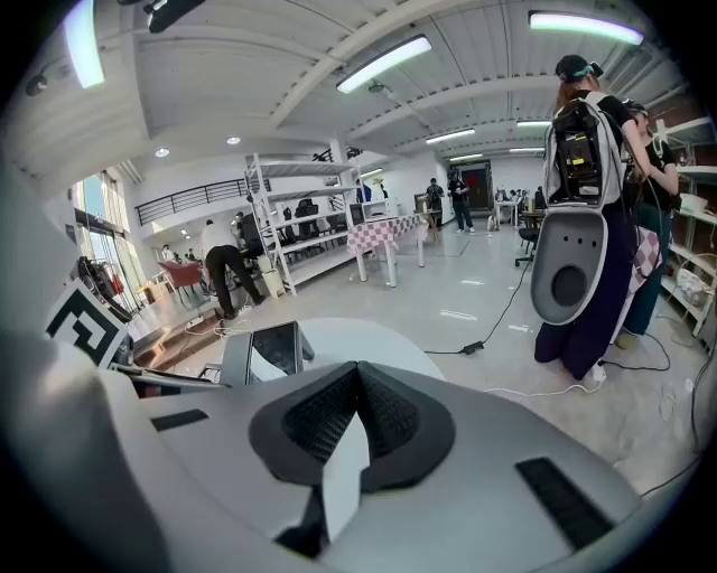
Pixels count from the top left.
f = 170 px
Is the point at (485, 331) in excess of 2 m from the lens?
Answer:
no
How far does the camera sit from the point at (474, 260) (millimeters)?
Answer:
2300 mm from the camera.
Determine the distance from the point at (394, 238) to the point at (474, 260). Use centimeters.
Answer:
The distance is about 148.2 cm.
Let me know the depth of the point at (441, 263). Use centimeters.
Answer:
Looks like 241.7 cm.
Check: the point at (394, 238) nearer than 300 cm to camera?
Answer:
yes
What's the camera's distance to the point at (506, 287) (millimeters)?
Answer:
I'd estimate 1494 mm.
